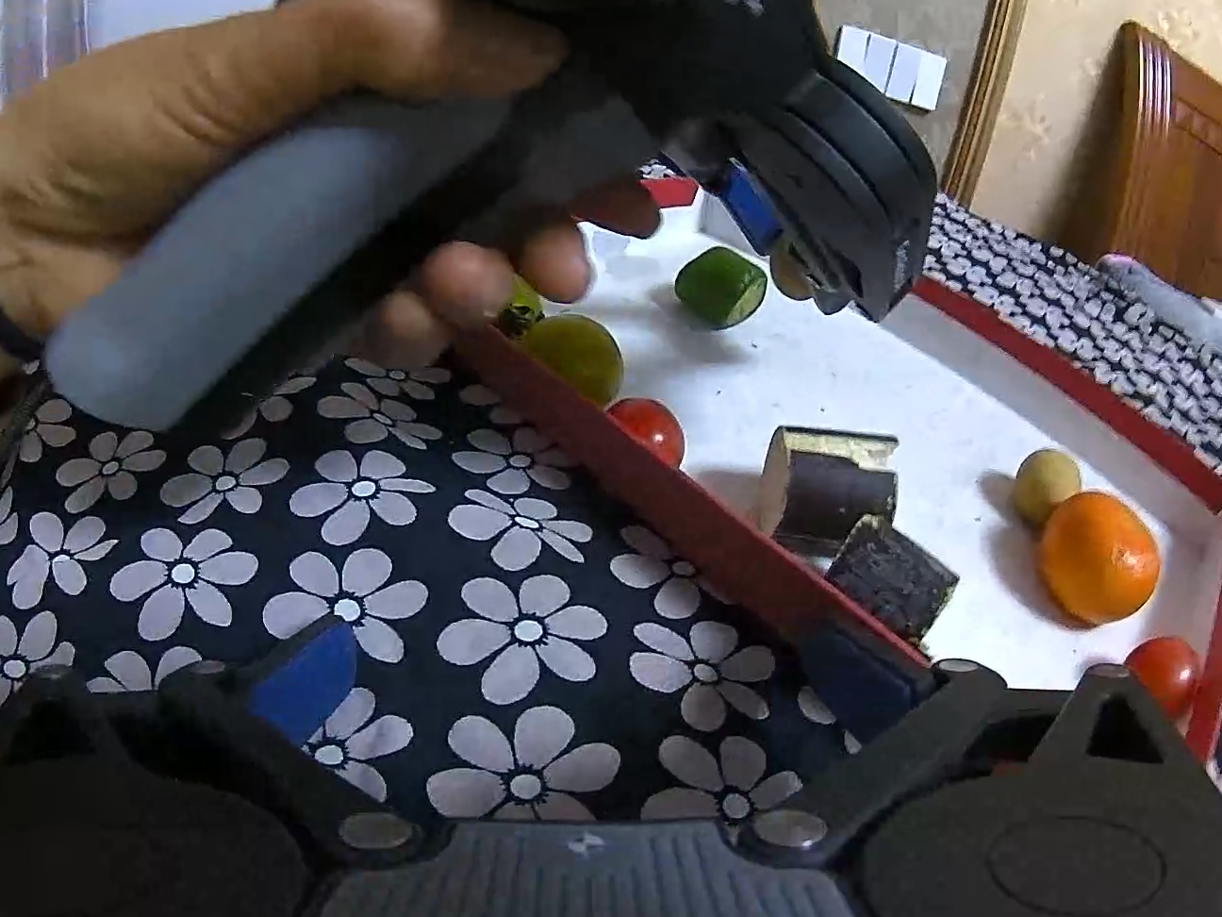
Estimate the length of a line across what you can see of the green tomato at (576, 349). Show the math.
True size ≈ 3.3 cm
Opposite edges: (542, 322), (621, 384)
Apparent size = √((621 - 542)² + (384 - 322)²) = 100 px
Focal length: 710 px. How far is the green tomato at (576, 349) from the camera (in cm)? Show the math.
Distance = focal length × true size / apparent size = 710 × 3.3 / 100 = 23.4 cm
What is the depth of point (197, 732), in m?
0.07
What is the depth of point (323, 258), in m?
0.11
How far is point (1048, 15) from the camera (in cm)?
77.7
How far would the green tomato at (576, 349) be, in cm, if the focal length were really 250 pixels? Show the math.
Distance = focal length × true size / apparent size = 250 × 3.3 / 100 = 8.2 cm
